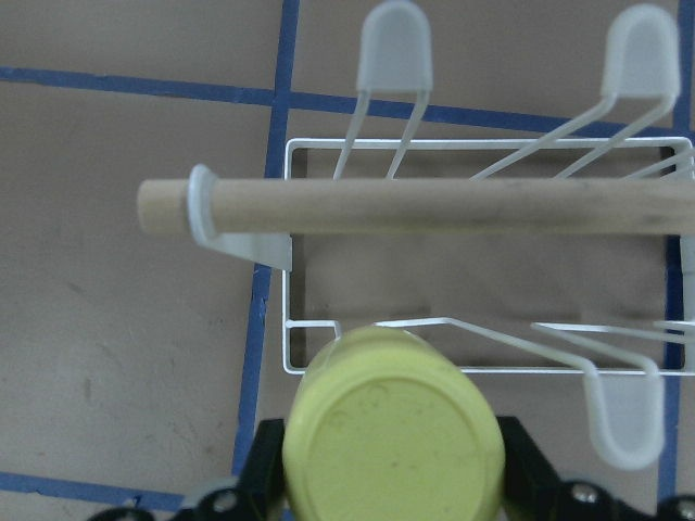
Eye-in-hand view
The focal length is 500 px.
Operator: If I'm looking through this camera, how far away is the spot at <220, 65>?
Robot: approx. 30.2 centimeters
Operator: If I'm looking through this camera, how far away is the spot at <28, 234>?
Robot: approx. 29.7 centimeters
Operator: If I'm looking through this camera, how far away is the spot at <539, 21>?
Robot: approx. 30.1 centimeters
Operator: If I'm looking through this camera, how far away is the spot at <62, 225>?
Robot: approx. 29.7 centimeters
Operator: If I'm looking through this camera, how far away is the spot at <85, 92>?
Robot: approx. 30.3 centimeters
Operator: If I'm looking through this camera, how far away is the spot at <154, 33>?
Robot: approx. 30.5 centimeters
